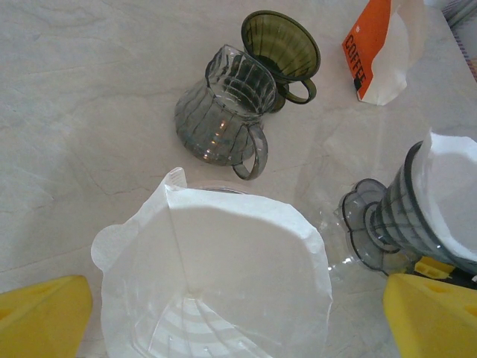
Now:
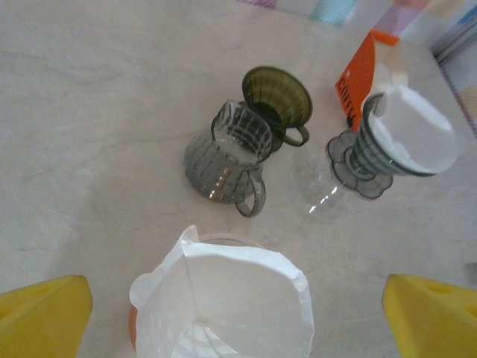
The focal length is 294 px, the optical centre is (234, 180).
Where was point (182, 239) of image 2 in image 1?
[165, 183]
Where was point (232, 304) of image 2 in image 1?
[229, 271]
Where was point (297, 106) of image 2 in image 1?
[303, 59]
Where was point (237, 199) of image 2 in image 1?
[234, 160]
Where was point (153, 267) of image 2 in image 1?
hidden
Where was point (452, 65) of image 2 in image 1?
[464, 29]
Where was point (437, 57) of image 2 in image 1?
[449, 20]
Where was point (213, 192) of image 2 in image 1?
[208, 151]
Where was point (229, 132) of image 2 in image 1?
[226, 87]
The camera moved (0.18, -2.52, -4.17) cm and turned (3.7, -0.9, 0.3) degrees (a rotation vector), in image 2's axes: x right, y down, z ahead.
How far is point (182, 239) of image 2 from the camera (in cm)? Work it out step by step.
Same point in image 1: (165, 183)
Lens distortion: small
With the camera's turn undone = (165, 183) rotated by (-3.7, 0.9, -0.3) degrees = (170, 202)
Disparity in y = 202 - 239 = -37 px
Pixels from centre = 202 - 180 = 22 px
Depth = (focal length · move down - pixels from centre · move ahead) / disparity = (294 · (-2.52) - 22 · (-4.17)) / (-37) = (-740.88 - (-91.74)) / (-37) = -649.14 / (-37) = 17.5 cm
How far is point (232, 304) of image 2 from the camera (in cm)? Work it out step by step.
Same point in image 1: (229, 271)
Lens distortion: small
With the camera's turn undone = (229, 271) rotated by (-3.7, 0.9, -0.3) degrees = (234, 292)
Disparity in y = 292 - 304 = -12 px
Pixels from centre = 292 - 180 = 112 px
Depth = (focal length · move down - pixels from centre · move ahead) / disparity = (294 · (-2.52) - 112 · (-4.17)) / (-12) = (-740.88 - (-467.04)) / (-12) = -273.84 / (-12) = 22.8 cm
